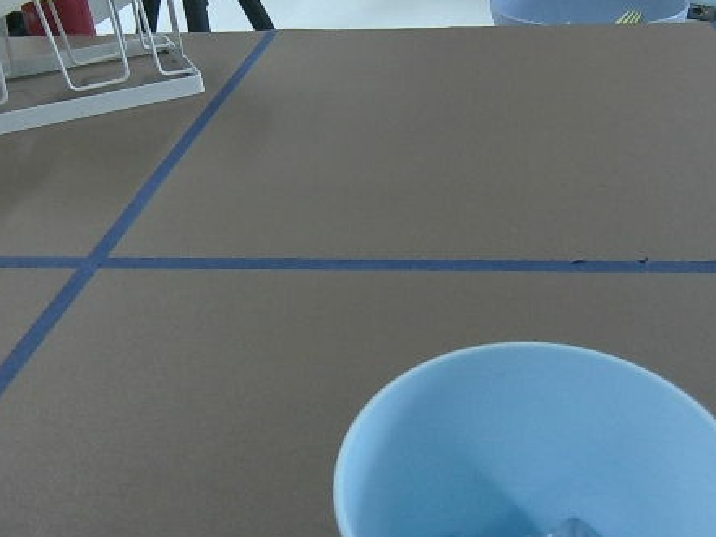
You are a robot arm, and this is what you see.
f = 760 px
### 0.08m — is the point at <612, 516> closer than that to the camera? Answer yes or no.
No

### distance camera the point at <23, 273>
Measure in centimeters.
37.7cm

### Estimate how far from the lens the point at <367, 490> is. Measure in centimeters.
15.4cm

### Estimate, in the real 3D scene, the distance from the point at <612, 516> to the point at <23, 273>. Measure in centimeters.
30.7cm

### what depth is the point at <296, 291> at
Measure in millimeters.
346mm

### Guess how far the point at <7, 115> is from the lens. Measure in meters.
0.531m

